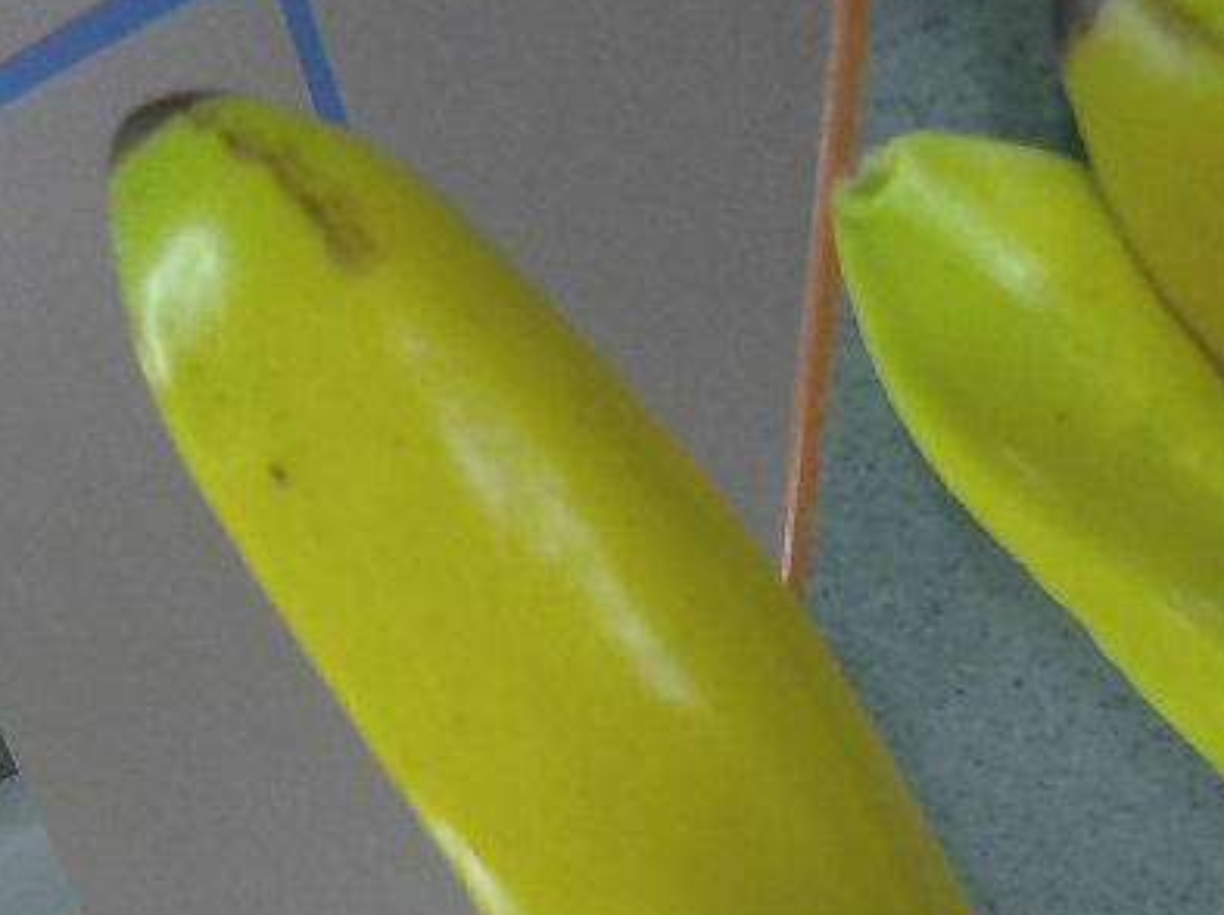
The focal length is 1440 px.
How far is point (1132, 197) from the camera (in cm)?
13.2
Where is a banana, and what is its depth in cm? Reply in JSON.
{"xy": [630, 745], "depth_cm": 11.2}
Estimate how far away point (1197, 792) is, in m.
0.185
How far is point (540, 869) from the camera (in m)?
0.115
